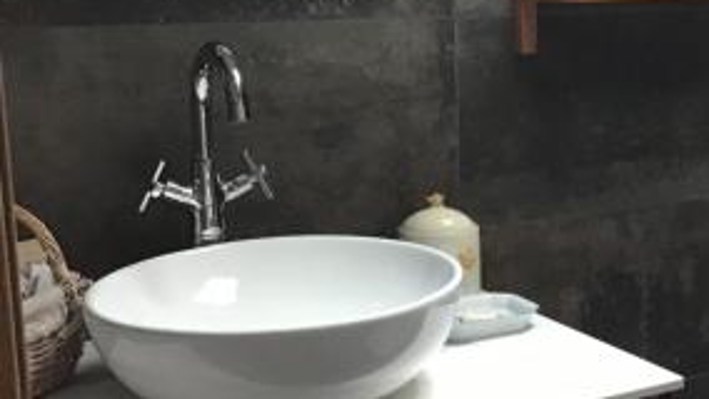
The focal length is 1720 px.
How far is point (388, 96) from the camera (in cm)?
245.7
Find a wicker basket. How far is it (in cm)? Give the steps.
Position in the image: (71, 332)
Edges: (28, 210), (56, 387)
Span in the image = √((56 − 28)² + (387 − 210)²) = 179 px
Actual span ≈ 20.8 cm
Distance = focal length × actual span ÷ span in the image = 1720 × 20.8 ÷ 179 = 199.9 cm
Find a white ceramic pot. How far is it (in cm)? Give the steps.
Position in the image: (448, 238)
Edges: (420, 210), (480, 288)
Span in the image = √((480 − 420)² + (288 − 210)²) = 98 px
Actual span ≈ 13.7 cm
Distance = focal length × actual span ÷ span in the image = 1720 × 13.7 ÷ 98 = 240.4 cm
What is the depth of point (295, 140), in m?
2.392
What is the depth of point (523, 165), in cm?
259.7
